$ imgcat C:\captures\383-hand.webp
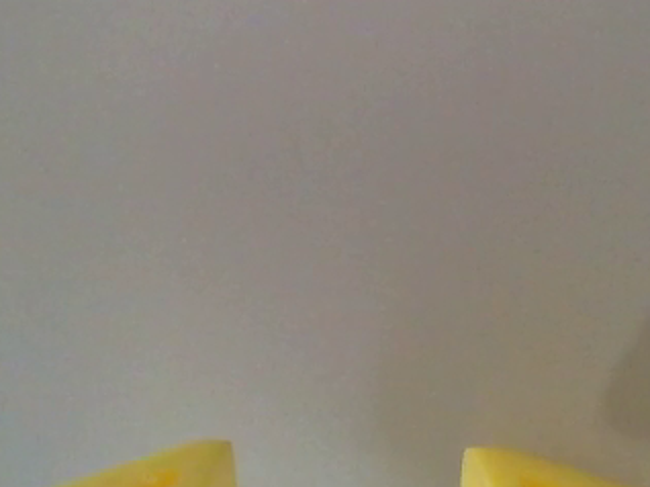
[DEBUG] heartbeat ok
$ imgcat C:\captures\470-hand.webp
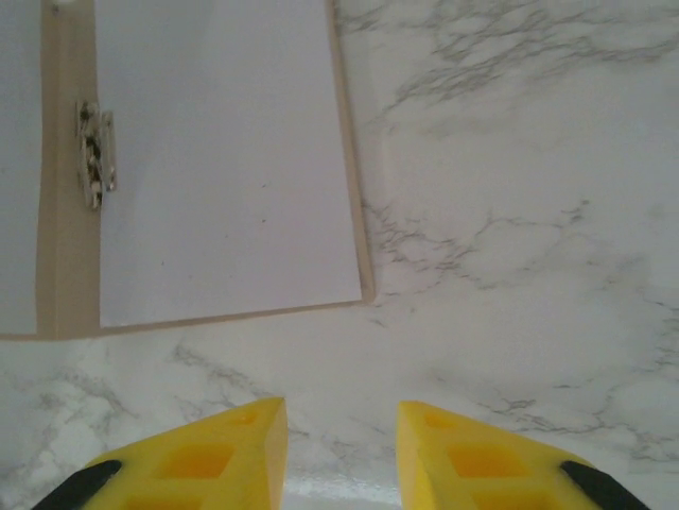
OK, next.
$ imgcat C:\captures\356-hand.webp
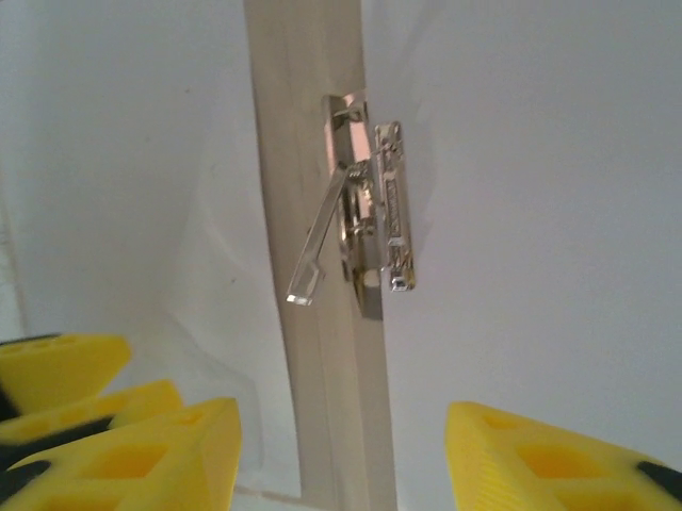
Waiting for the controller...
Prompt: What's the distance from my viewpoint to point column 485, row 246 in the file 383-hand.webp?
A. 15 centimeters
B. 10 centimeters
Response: B.

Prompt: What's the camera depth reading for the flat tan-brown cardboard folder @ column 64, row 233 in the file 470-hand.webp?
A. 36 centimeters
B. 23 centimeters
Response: A.

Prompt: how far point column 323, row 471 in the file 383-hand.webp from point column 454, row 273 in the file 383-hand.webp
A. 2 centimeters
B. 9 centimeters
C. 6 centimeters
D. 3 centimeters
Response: D.

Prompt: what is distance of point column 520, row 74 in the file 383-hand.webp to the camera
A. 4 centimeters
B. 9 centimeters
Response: B.

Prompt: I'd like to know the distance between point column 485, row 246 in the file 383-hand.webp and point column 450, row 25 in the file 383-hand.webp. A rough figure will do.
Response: 3 centimeters

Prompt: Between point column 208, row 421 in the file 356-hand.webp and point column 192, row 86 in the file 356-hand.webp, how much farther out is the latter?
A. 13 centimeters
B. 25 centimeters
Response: A.

